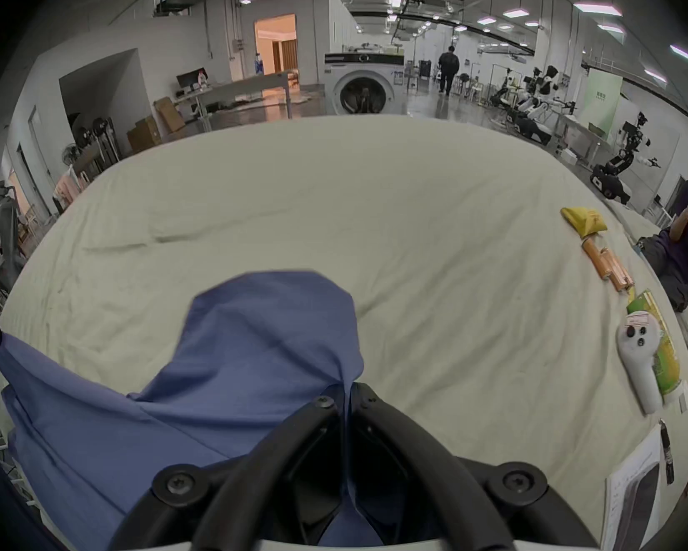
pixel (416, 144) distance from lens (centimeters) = 46.0
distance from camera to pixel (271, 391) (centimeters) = 18.0
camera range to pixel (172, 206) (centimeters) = 34.4
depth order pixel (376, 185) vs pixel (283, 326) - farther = pixel (376, 185)
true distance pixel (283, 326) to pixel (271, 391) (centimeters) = 5.9
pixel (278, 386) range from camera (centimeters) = 18.2
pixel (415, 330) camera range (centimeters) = 19.3
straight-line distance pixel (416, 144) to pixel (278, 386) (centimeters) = 52.1
